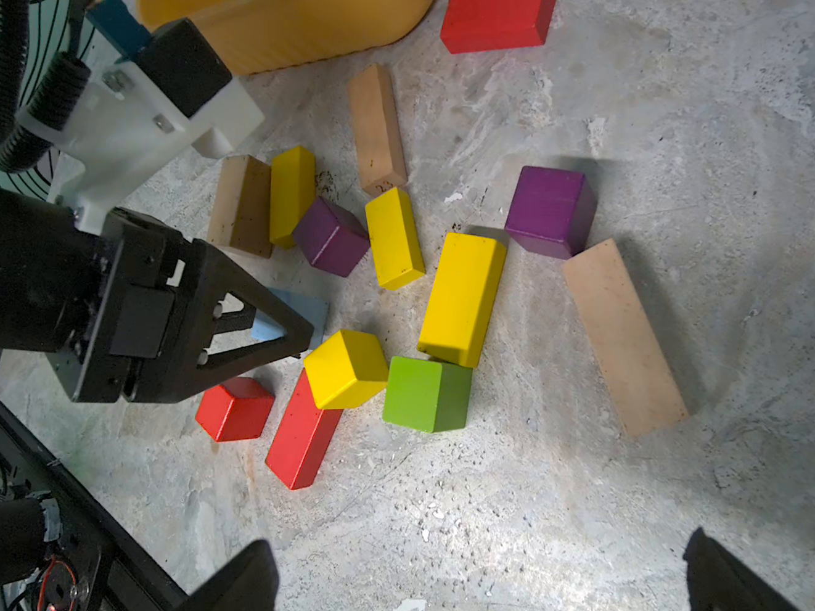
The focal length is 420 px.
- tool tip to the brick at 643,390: 10.3 centimetres
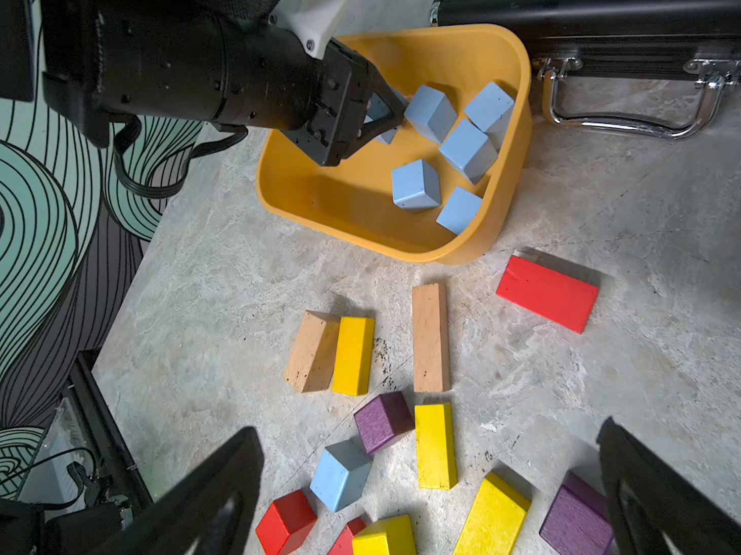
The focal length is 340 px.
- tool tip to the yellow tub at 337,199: 28.5 centimetres
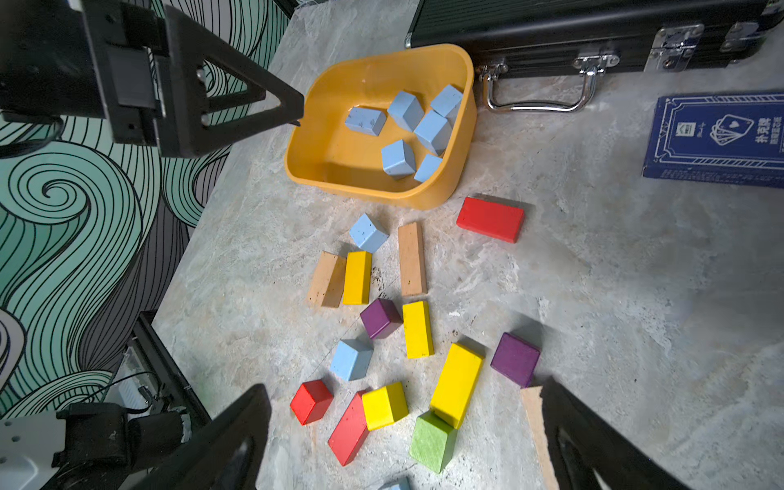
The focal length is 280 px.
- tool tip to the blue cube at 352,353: 20.6 centimetres
